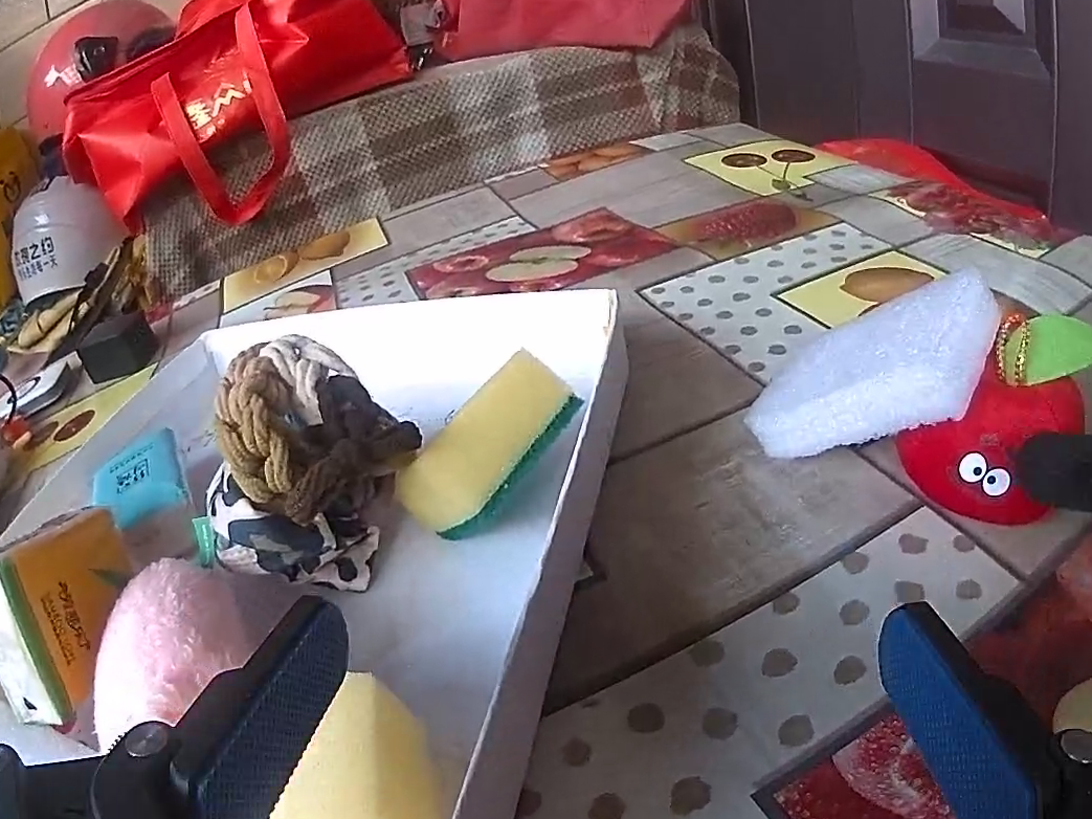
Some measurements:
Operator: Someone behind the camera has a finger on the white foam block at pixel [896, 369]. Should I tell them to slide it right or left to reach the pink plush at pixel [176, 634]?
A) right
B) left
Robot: B) left
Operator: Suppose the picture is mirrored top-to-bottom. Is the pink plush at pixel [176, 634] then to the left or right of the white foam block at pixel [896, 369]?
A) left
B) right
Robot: A) left
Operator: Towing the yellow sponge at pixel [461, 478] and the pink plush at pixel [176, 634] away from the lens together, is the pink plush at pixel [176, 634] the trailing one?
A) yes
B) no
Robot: A) yes
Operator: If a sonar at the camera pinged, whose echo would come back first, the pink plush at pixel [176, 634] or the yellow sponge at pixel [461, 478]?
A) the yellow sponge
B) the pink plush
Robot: B) the pink plush
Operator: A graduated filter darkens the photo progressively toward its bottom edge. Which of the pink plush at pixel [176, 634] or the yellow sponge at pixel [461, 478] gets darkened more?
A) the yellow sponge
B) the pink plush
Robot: B) the pink plush
